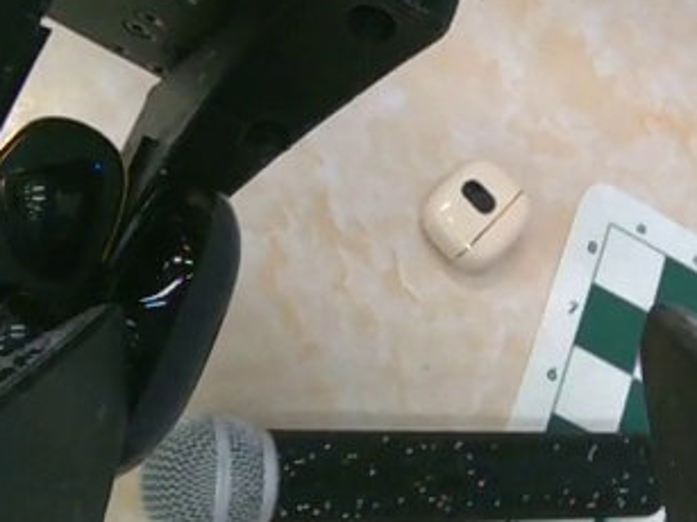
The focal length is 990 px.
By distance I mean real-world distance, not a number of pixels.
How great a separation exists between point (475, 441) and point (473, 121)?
6.91 inches

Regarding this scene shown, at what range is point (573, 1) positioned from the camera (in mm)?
561

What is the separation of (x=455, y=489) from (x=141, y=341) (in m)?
0.287

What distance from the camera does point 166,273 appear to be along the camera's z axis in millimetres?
159

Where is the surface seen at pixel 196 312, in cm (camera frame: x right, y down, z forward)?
(-2.4, 0.8, 16.0)

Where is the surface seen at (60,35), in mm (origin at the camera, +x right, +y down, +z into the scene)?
(-131, -104, 452)

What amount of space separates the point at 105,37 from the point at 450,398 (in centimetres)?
29.2

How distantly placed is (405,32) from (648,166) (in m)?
0.427

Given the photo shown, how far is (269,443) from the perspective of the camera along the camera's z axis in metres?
0.389

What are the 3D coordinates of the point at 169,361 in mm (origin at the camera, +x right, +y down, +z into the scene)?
(-28, 16, 157)

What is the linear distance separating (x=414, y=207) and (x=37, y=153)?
0.338m

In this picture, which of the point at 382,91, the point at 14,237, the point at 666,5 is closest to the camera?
the point at 14,237

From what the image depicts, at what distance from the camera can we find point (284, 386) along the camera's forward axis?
1.447 feet

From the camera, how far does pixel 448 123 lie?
1.666ft

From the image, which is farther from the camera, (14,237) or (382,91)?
(382,91)

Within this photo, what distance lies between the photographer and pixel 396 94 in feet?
1.650

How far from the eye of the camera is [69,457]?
12.5cm

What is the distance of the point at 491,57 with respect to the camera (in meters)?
0.529

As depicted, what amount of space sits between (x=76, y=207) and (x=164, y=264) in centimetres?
1.7

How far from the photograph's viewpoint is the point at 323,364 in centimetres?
44.9

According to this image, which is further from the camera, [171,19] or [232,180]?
[171,19]

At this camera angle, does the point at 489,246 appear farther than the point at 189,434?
Yes

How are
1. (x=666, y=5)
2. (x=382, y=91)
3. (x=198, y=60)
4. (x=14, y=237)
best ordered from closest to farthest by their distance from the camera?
(x=14, y=237) < (x=198, y=60) < (x=382, y=91) < (x=666, y=5)
